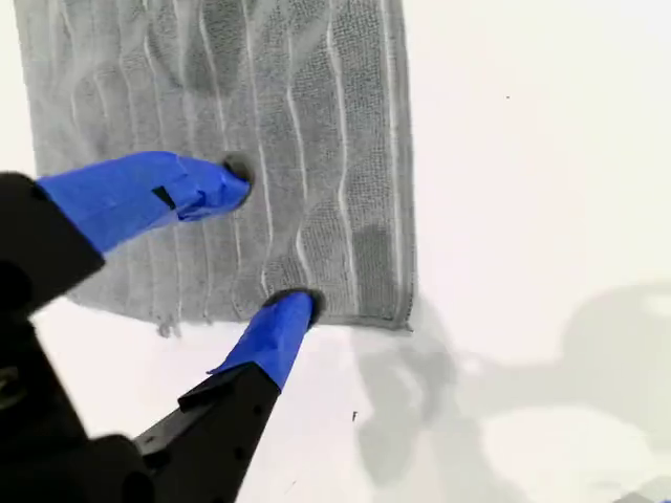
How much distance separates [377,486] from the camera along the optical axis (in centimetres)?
22.2

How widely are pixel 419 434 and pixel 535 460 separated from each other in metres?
0.047

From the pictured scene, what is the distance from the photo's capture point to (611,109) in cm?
16.2

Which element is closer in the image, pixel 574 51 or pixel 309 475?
pixel 574 51

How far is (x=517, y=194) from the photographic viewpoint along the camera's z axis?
183 millimetres

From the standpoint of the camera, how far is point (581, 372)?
0.176m

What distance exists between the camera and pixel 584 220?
171 millimetres

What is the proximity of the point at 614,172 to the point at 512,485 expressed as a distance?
127 mm

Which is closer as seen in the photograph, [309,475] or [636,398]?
[636,398]

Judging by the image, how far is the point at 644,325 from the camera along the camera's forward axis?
0.164 m

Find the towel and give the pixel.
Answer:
[316,126]

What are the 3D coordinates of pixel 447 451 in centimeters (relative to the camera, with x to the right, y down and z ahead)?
(4.6, 8.6, 20.5)

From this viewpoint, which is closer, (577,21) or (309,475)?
(577,21)

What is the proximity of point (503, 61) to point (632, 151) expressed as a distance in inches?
2.22

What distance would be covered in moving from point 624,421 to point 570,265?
58 millimetres

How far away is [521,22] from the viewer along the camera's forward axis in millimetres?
175

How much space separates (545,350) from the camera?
0.183m

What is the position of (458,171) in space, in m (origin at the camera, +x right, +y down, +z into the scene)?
(0.049, -0.033, 0.194)
